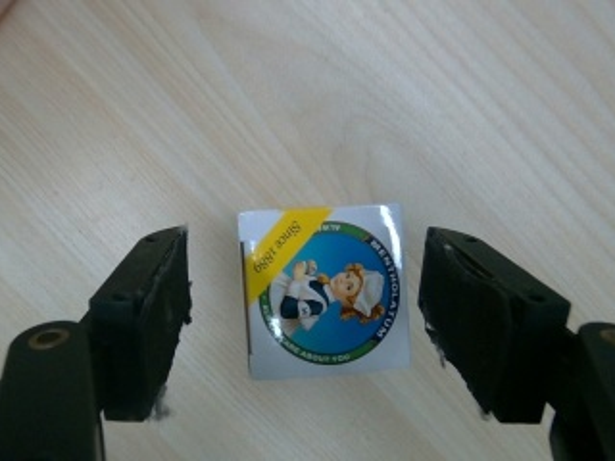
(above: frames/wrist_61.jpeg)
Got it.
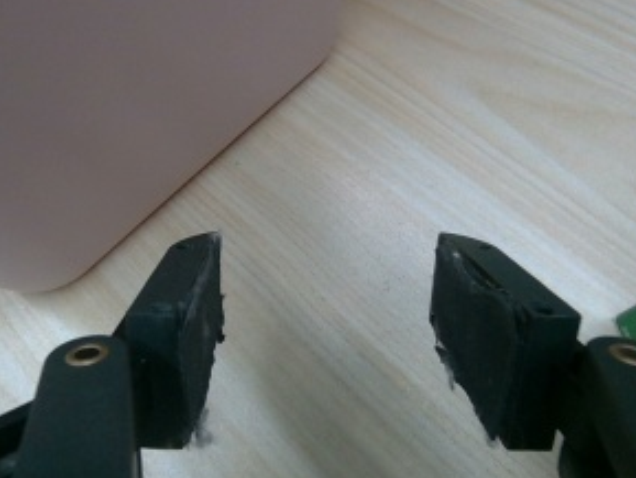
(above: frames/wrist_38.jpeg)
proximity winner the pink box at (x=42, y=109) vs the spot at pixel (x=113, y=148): the pink box at (x=42, y=109)
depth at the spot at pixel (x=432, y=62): 17.7 centimeters
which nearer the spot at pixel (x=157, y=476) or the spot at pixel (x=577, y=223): the spot at pixel (x=157, y=476)
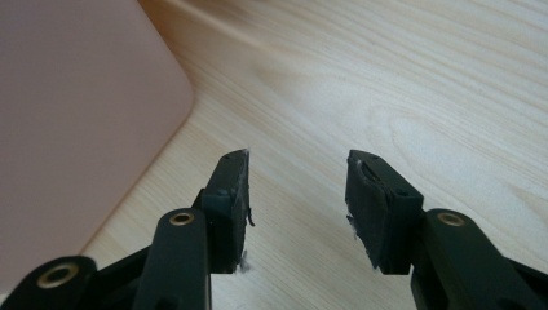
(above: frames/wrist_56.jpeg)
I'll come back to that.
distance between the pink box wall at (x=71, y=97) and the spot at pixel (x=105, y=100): 1.4 centimeters
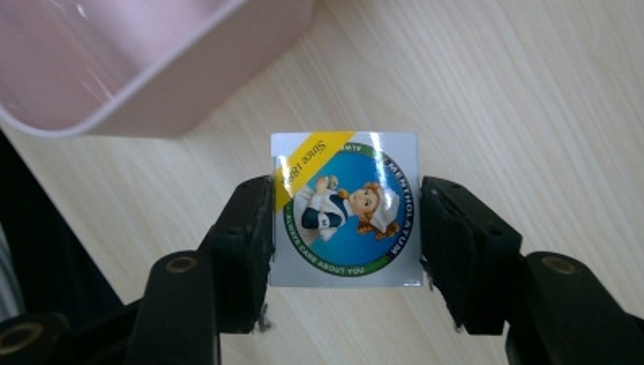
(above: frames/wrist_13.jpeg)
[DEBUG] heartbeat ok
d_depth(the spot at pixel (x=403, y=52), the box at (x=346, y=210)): 16.2 centimeters
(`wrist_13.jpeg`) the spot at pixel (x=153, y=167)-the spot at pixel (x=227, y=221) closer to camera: the spot at pixel (x=227, y=221)
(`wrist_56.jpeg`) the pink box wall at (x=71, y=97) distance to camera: 11.4 centimeters
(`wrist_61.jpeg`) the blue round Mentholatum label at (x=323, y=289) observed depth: 16.8 centimeters
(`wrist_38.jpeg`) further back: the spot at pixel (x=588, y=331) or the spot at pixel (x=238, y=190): the spot at pixel (x=238, y=190)
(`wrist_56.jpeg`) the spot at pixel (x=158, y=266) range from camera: 5.5 centimeters
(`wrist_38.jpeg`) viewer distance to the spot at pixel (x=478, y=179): 15.4 centimeters
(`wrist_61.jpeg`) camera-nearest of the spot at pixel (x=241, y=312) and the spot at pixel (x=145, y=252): the spot at pixel (x=145, y=252)
